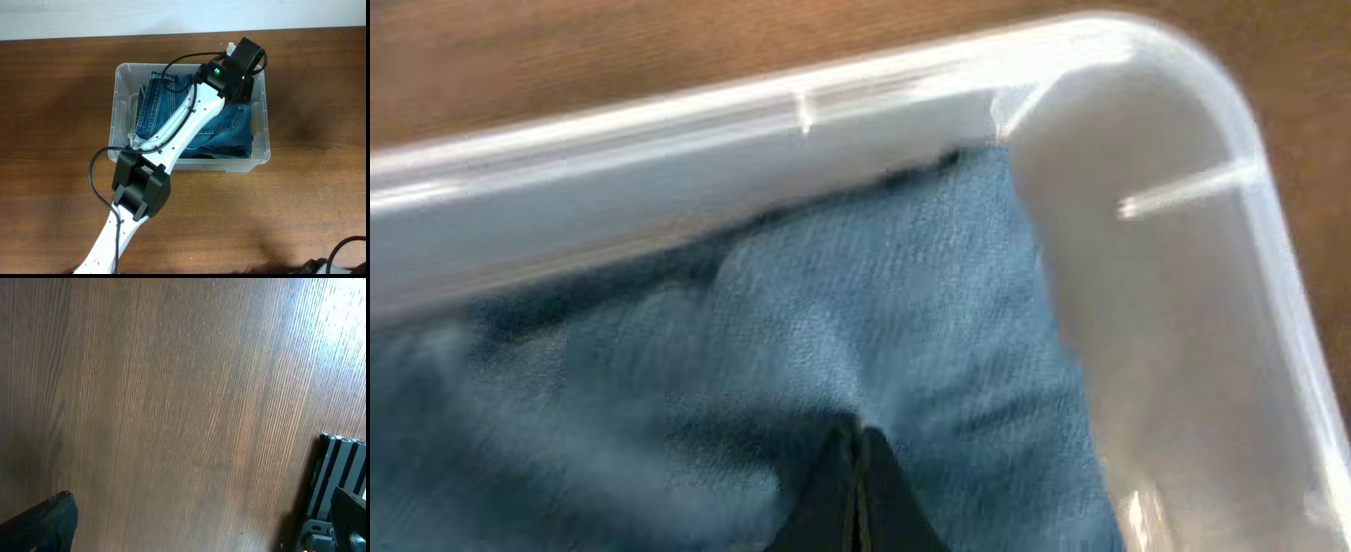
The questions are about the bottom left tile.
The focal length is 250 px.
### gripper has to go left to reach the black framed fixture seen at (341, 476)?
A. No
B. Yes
A.

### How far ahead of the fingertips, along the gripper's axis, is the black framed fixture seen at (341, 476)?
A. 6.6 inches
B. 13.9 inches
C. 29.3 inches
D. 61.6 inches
A.

